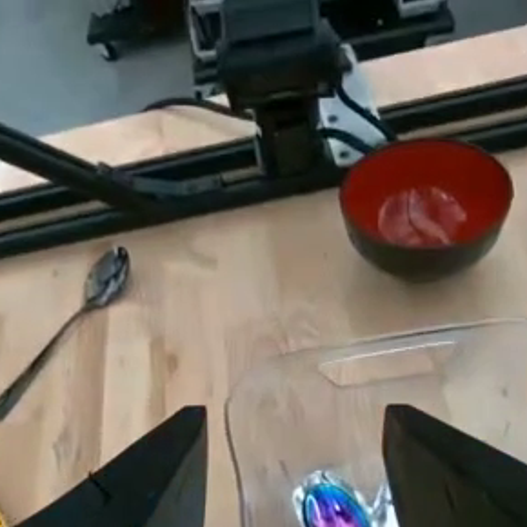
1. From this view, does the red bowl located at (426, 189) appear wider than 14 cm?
no
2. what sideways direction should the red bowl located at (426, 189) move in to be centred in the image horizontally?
left
